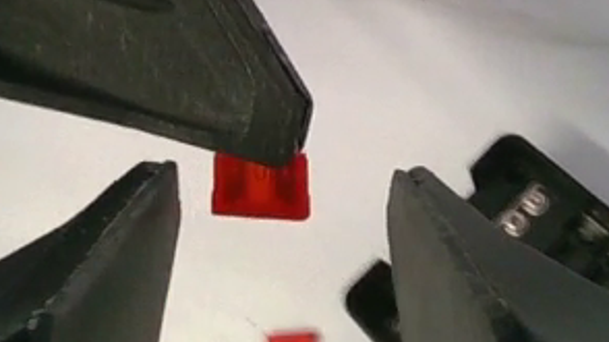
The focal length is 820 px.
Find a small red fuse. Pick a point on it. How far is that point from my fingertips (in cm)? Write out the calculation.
Where the fingertips would meet: pixel (267, 183), depth ≈ 14.9 cm
Small red fuse: pixel (259, 187), depth ≈ 15.2 cm
Forward = object depth - fingertip depth = 15.2 - 14.9 = 0.3 cm
Right of the fingertips ≈ -0.1 cm
Down from the fingertips ≈ 0.1 cm
Distance = √(forward² + right² + down²) = √(0.3² + (-0.1)² + 0.1²) = 0.3 cm
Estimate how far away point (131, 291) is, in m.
0.109
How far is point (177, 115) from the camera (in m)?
0.151
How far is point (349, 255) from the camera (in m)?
0.319
